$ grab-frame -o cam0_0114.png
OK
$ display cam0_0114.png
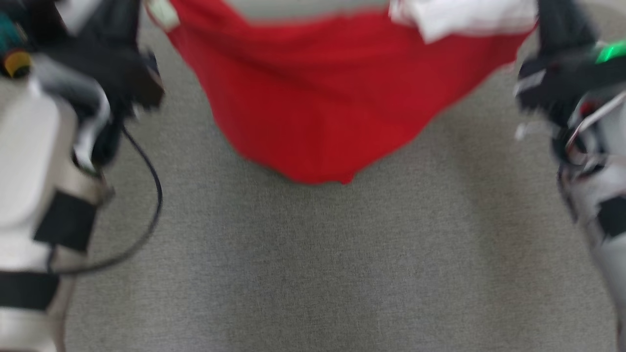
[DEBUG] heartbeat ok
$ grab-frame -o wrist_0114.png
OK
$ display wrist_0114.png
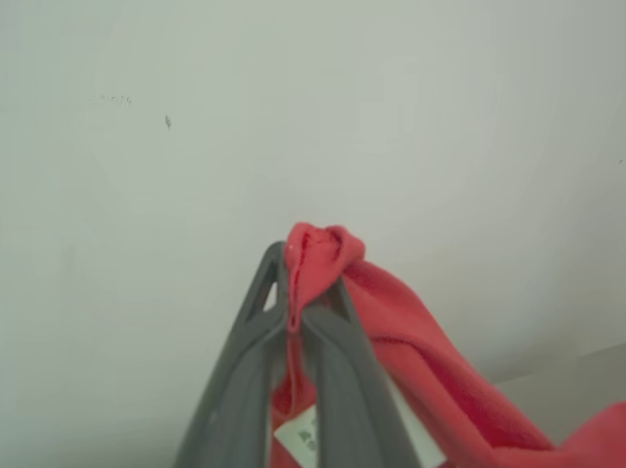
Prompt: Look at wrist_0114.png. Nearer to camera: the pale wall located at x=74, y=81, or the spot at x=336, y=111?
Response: pale wall located at x=74, y=81

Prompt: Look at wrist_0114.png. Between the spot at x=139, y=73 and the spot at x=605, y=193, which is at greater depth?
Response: spot at x=605, y=193

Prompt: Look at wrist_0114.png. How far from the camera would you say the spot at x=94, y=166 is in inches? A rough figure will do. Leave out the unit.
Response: 13

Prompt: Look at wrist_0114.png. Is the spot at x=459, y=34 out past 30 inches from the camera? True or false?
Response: False.

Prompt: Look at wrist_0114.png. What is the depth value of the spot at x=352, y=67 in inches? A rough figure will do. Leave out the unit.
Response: 16

